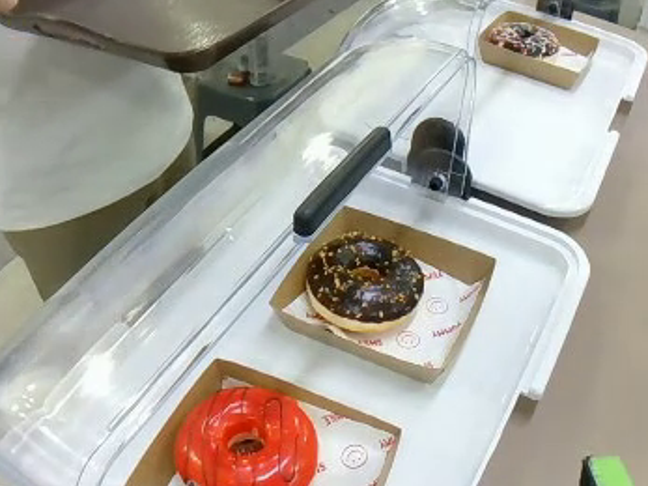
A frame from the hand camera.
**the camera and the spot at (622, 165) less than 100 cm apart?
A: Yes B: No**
A

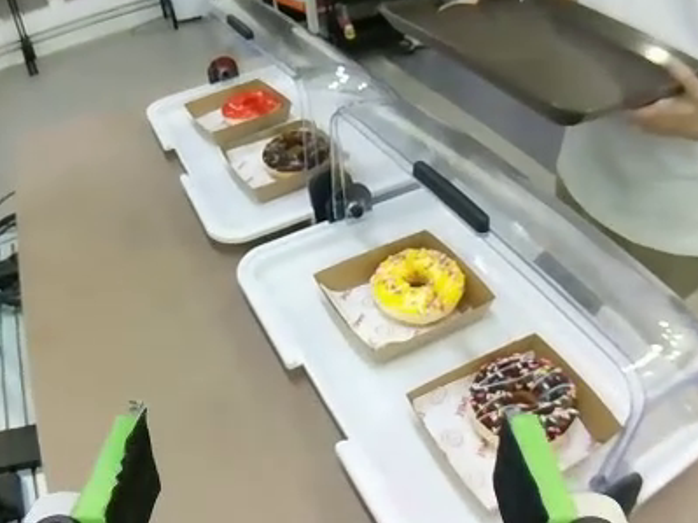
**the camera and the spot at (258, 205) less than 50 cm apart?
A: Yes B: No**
B

